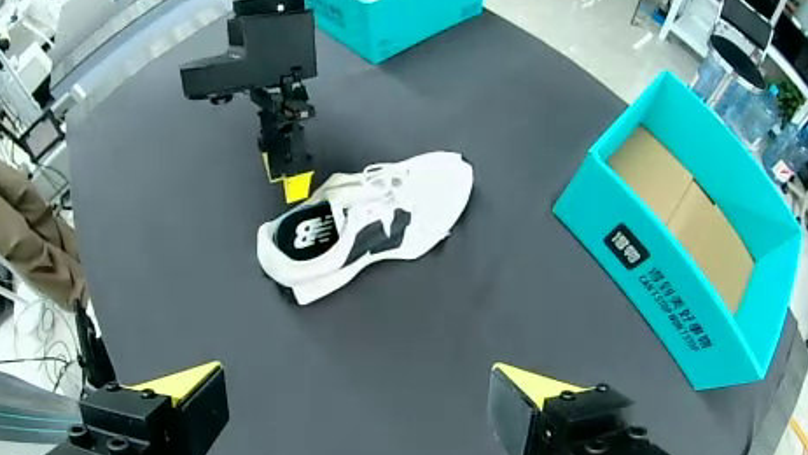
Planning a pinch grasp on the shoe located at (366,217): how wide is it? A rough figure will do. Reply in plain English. The real width of the shoe located at (366,217) is roughly 11cm.
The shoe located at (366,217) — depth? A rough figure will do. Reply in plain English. The shoe located at (366,217) lies at roughly 40cm from the camera.
